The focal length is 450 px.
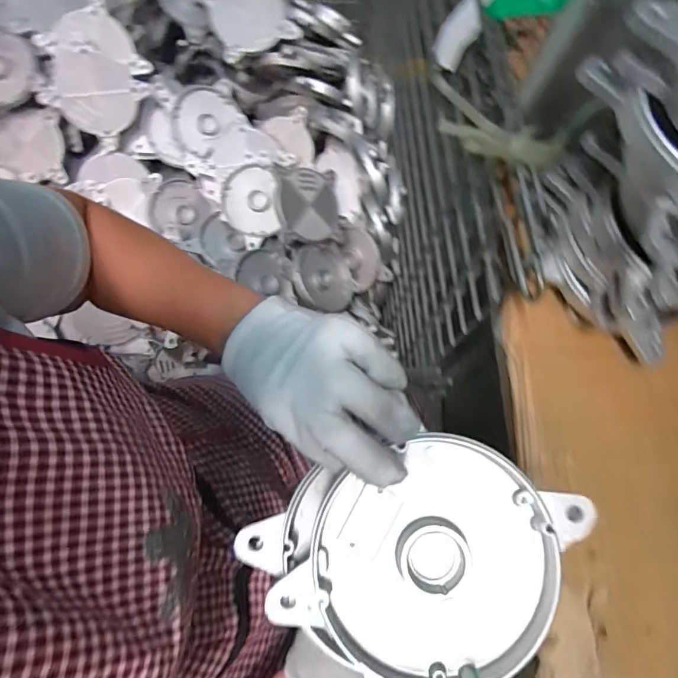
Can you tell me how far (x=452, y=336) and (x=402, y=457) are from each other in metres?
0.357

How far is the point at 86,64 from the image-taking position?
31.66 inches

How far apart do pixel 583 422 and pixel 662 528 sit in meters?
0.103

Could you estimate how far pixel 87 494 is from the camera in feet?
0.766

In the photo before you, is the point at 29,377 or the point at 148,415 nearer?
the point at 29,377

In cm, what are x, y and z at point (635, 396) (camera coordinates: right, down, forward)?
(27.1, 5.3, 41.3)

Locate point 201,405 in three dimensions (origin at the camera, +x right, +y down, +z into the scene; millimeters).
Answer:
(-150, 73, 491)

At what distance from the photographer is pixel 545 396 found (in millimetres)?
415

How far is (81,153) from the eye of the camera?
0.902 meters

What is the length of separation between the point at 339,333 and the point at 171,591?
17.3cm

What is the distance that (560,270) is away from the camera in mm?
407

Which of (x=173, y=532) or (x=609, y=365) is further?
(x=609, y=365)

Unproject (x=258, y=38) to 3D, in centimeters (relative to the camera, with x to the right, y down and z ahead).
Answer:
(-15.9, -59.4, 89.0)

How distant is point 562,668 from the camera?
13.38 inches

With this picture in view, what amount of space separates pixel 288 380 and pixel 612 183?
0.312 m

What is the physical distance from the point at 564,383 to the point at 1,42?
103.1 cm

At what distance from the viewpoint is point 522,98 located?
1.338 ft

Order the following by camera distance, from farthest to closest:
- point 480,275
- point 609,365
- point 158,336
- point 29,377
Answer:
point 158,336
point 480,275
point 609,365
point 29,377

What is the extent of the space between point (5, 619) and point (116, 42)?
93.1 centimetres

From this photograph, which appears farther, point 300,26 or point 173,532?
point 300,26

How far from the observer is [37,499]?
0.218 meters

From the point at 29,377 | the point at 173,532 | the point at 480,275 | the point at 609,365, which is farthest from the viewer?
the point at 480,275

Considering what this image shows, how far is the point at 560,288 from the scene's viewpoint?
416 millimetres
